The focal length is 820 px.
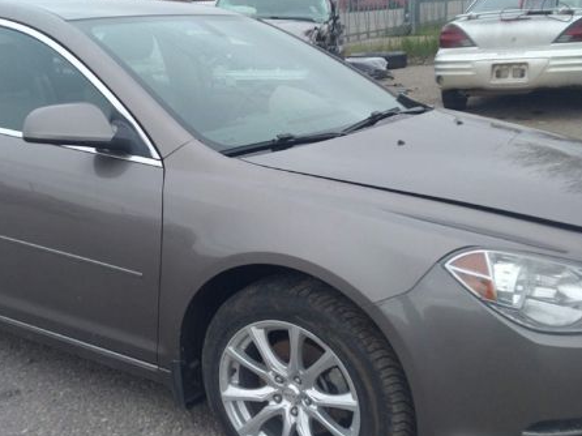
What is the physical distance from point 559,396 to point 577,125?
6.68 meters

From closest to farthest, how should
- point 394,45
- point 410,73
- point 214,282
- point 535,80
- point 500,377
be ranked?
1. point 500,377
2. point 214,282
3. point 535,80
4. point 410,73
5. point 394,45

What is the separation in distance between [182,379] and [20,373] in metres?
1.03

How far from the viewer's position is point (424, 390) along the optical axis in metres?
2.38

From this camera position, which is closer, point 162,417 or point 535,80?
point 162,417

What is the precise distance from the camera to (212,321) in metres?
2.77

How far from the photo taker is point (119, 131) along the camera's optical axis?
9.41 feet

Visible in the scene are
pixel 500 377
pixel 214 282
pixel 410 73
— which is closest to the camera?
pixel 500 377

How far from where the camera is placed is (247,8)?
34.6 feet

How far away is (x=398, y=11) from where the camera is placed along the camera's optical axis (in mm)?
20297

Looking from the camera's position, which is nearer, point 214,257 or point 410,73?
point 214,257

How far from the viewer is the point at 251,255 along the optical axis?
8.43 ft

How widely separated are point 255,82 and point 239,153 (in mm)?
652

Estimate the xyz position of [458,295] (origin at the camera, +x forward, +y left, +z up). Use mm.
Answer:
(2313, -465, -218)

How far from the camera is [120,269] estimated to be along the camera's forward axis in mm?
2850

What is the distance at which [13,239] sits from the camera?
10.1ft

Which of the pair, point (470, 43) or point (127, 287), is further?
point (470, 43)

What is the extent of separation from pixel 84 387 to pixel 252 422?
0.97 m

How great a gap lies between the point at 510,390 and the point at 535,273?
0.33 meters

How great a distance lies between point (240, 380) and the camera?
9.13ft

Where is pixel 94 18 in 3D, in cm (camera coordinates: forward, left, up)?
(330, 79, 80)

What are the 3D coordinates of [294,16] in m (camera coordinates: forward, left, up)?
(10.30, -0.03, 2.49)

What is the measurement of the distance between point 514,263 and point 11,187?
186cm
